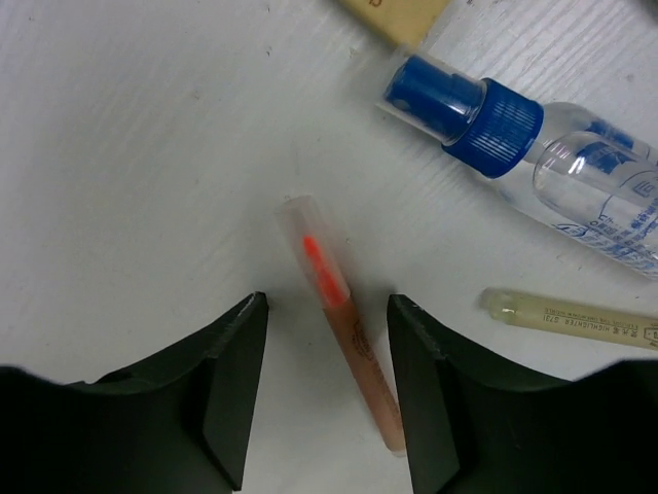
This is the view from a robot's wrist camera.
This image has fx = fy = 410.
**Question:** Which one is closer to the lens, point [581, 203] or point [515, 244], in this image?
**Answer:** point [581, 203]

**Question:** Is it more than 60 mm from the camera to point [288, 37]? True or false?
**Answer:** True.

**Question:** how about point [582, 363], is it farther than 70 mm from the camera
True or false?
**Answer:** True.

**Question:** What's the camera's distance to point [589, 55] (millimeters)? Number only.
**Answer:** 116

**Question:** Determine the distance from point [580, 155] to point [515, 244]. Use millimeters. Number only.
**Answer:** 41

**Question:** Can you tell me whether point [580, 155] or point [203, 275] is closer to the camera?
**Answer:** point [580, 155]

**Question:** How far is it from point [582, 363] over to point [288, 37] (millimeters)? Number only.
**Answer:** 162

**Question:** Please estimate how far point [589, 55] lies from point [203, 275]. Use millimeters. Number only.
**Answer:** 141

